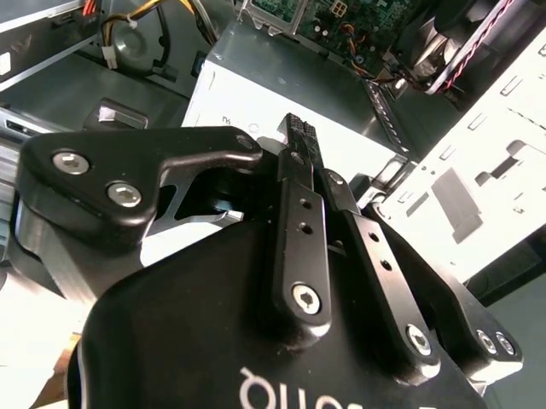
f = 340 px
Operator: Please tell me the depth of the surface at (x=26, y=30) as seen from the camera. Reply in plain English.
Robot: The estimated depth of the surface at (x=26, y=30) from the camera is 21.1 cm.
Operator: Determine the distance from the surface at (x=382, y=28) to the surface at (x=63, y=169). Reply in plain English.
Robot: A straight line from the surface at (x=382, y=28) to the surface at (x=63, y=169) would be 29.9 cm long.
Operator: How far into the scene is the surface at (x=228, y=278), counting from the camera? Reply in plain English.
Robot: Relative to the camera, the surface at (x=228, y=278) sits at a depth of 7.5 cm.
Operator: Along the camera's optical axis, how much farther is the surface at (x=382, y=28) than the surface at (x=63, y=169)? Reply in plain English.
Robot: Measured from the camera, the surface at (x=382, y=28) sits behind the surface at (x=63, y=169) by 21.9 cm.
Operator: what is distance of the surface at (x=494, y=104) to the camera
Reply in plain English.
Robot: The image puts the surface at (x=494, y=104) at a depth of 17.6 cm.
Operator: How far does the camera sit from the surface at (x=185, y=136)? Reply in plain English.
Robot: From where the picture was taken, the surface at (x=185, y=136) is about 10.6 cm away.
